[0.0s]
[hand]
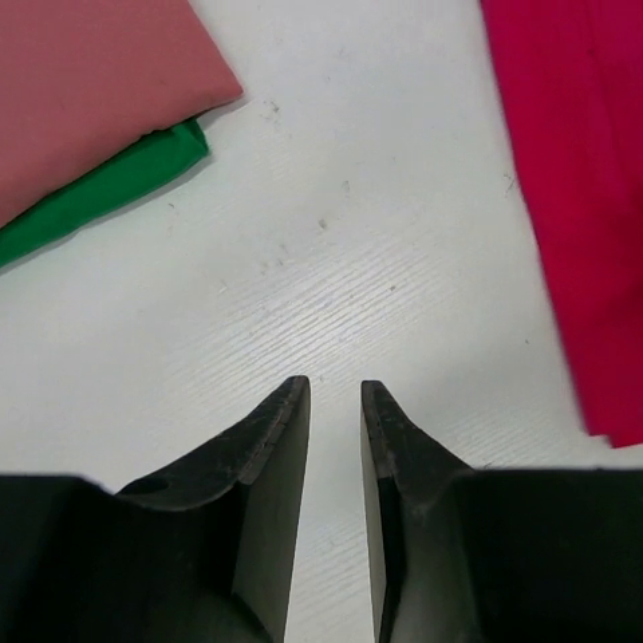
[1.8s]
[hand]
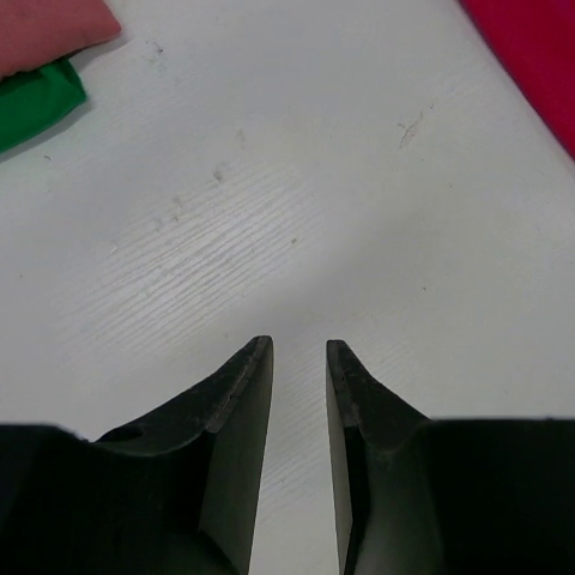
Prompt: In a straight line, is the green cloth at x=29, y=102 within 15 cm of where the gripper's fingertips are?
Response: nope

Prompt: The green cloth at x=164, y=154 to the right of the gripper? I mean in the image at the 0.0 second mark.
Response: nope

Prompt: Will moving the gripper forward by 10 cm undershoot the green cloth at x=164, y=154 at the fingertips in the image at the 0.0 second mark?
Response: yep

